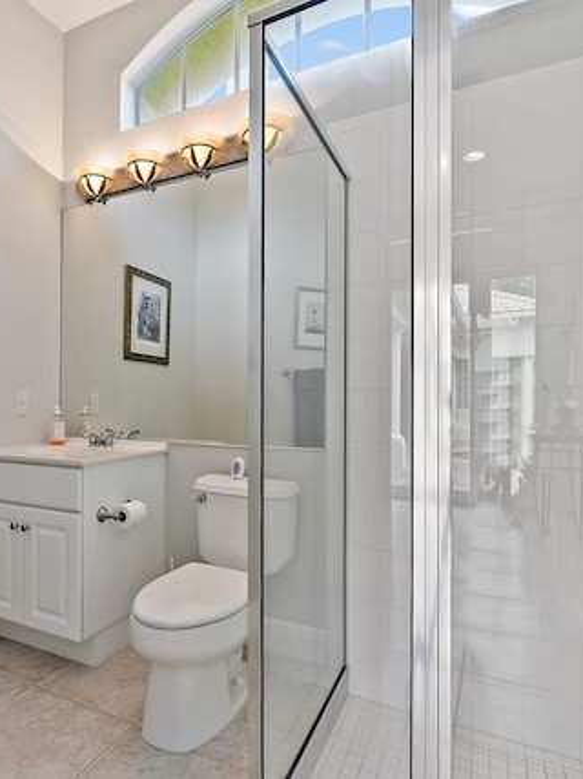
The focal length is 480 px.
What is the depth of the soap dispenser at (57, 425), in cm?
235.9
